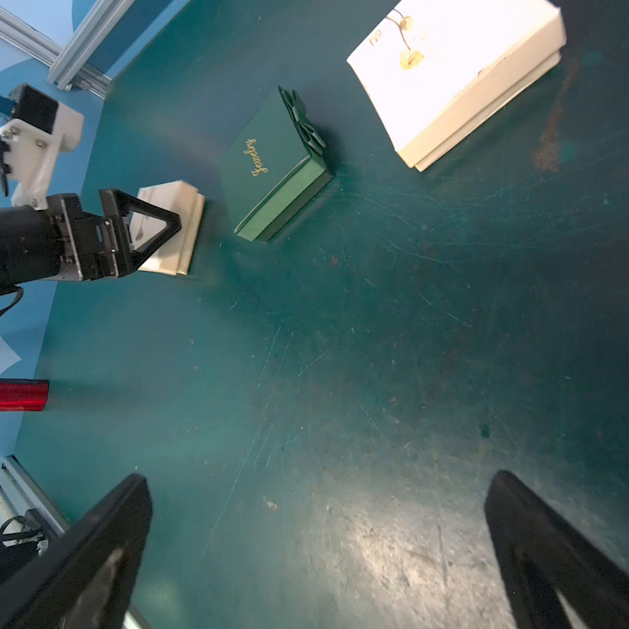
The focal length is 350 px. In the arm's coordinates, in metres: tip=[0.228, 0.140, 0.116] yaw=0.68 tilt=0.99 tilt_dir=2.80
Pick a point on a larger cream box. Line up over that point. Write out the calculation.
Larger cream box: pixel (455, 72)
Where the gripper would land: (456, 474)
Gap right in the picture: about 0.035 m
Gap up in the picture: about 0.184 m
Picture right, in the arm's axes = (cos(yaw), sin(yaw)) = (cos(0.68), sin(0.68)) = (0.778, 0.629)
Picture up, in the arm's axes = (-sin(yaw), cos(yaw)) = (-0.629, 0.778)
Move = gap right * picture right + gap up * picture up = 0.035 * (0.778, 0.629) + 0.184 * (-0.629, 0.778) = (-0.089, 0.165) m
New position = tip + move = (0.228, 0.140) + (-0.089, 0.165) = (0.139, 0.305) m
Length of the move = sqrt((-0.089)^2 + 0.165^2) = 0.187 m
Lined up before moving (within 0.02 m)? 0.187 >= 0.02, so no
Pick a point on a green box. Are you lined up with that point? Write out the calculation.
Green box: pixel (269, 179)
Where the gripper would land: (456, 474)
Gap right in the picture: about -0.101 m
Gap up in the picture: about 0.186 m
Picture right, in the arm's axes = (cos(yaw), sin(yaw)) = (cos(0.68), sin(0.68)) = (0.778, 0.629)
Picture up, in the arm's axes = (-sin(yaw), cos(yaw)) = (-0.629, 0.778)
Move = gap right * picture right + gap up * picture up = -0.101 * (0.778, 0.629) + 0.186 * (-0.629, 0.778) = (-0.196, 0.081) m
New position = tip + move = (0.228, 0.140) + (-0.196, 0.081) = (0.032, 0.221) m
Length of the move = sqrt((-0.196)^2 + 0.081^2) = 0.212 m
Lined up (within 0.02 m)? 0.212 >= 0.02, so no
